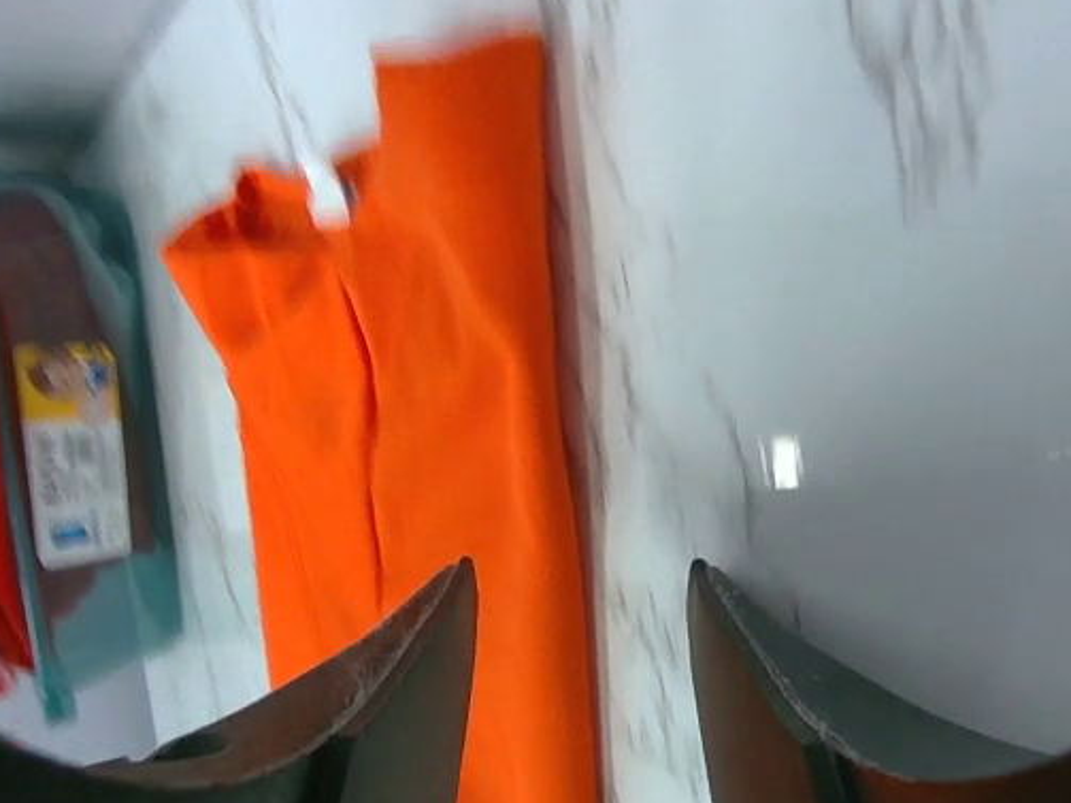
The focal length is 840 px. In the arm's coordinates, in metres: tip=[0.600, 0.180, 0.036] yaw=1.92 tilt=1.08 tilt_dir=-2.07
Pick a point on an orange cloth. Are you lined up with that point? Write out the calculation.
Orange cloth: at (386, 341)
Going straight down, the gripper lands at: (664, 567)
Gap right in the picture ≈ -0.086 m
Gap up in the picture ≈ 0.045 m
Picture right, in the arm's axes = (cos(yaw), sin(yaw)) = (cos(1.92), sin(1.92)) = (-0.342, 0.940)
Picture up, in the arm's axes = (-sin(yaw), cos(yaw)) = (-0.940, -0.342)
Move = gap right × picture right + gap up × picture up = -0.086 × (-0.342, 0.940) + 0.045 × (-0.940, -0.342) = (-0.013, -0.096) m
New position = tip + move = (0.600, 0.180) + (-0.013, -0.096) = (0.587, 0.084) m
Distance to move = √((-0.013)² + (-0.096)²) = 0.097 m
Lined up (within 0.02 m)? 0.097 ≥ 0.02, so no
